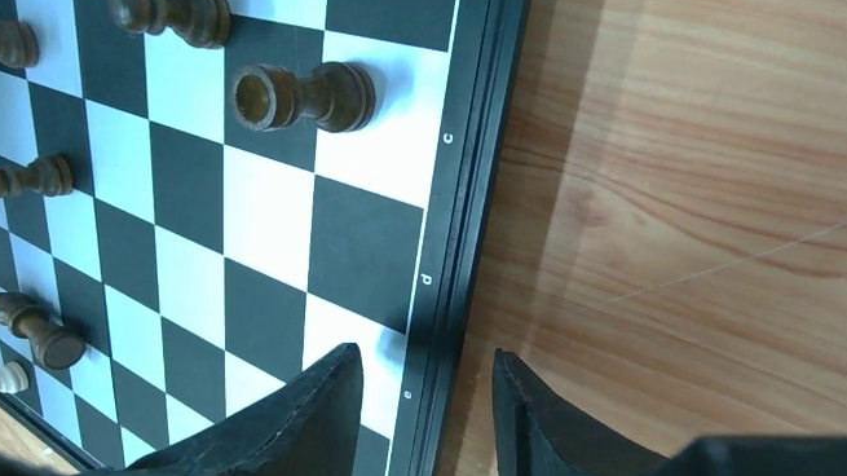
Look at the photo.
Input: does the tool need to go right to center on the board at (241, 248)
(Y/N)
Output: N
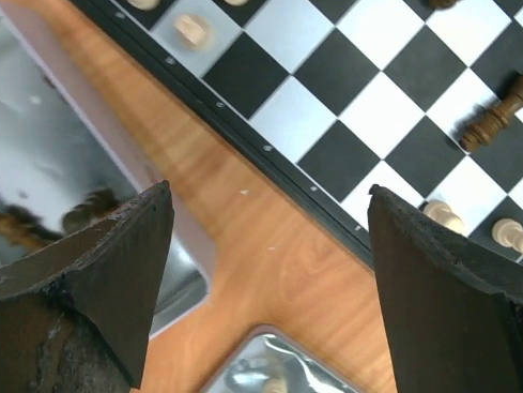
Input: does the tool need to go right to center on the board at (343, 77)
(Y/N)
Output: Y
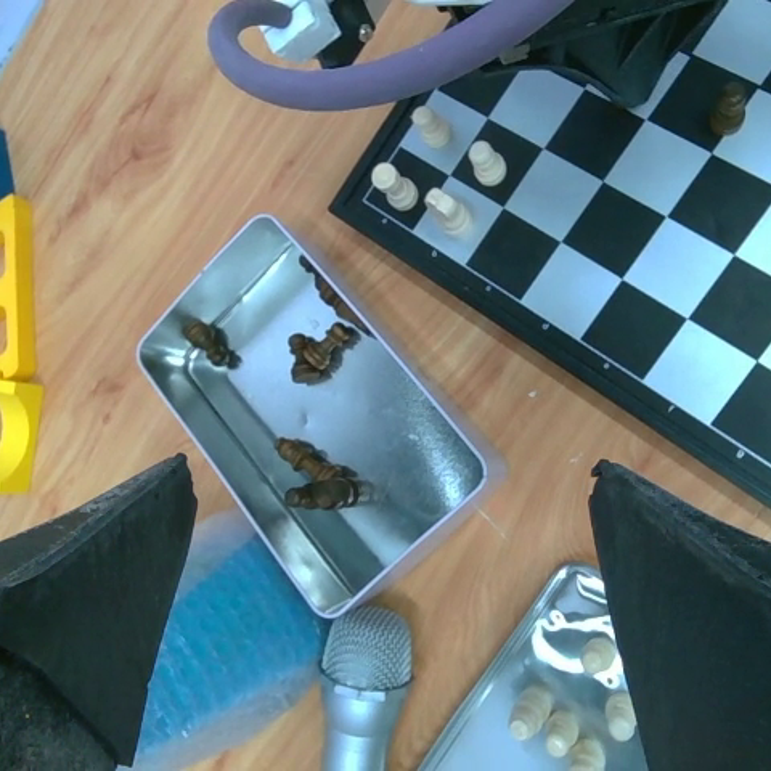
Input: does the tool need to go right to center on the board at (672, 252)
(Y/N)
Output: Y
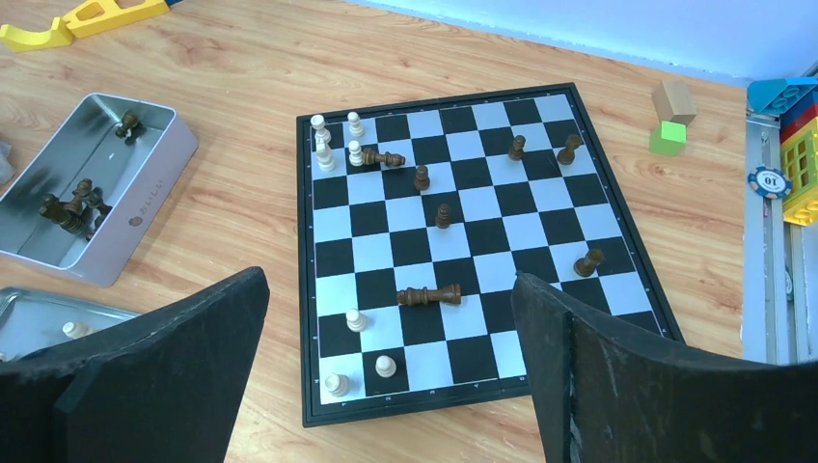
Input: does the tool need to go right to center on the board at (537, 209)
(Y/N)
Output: Y
